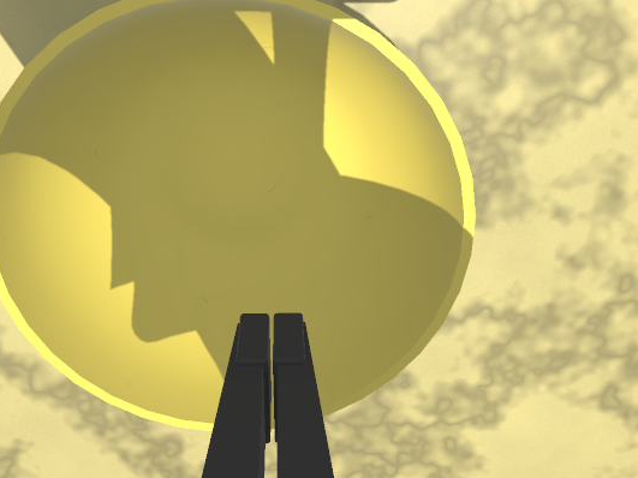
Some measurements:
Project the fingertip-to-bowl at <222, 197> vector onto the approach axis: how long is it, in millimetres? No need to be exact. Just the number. 96
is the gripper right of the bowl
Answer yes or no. yes
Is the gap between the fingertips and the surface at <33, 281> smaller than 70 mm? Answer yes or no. no
